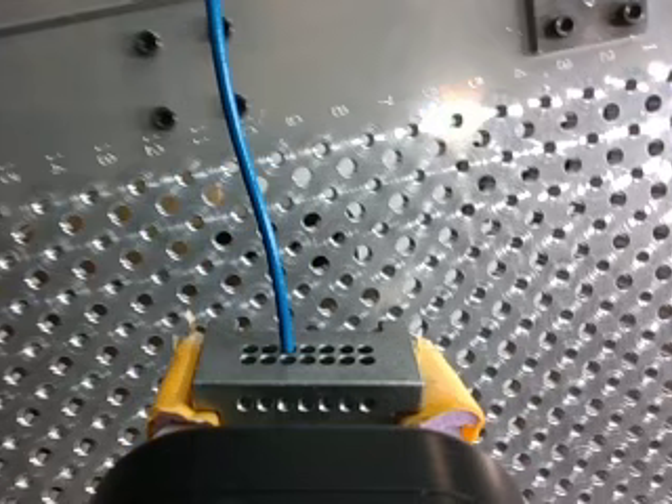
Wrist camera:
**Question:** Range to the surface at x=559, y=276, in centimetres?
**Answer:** Around 30.6 centimetres.

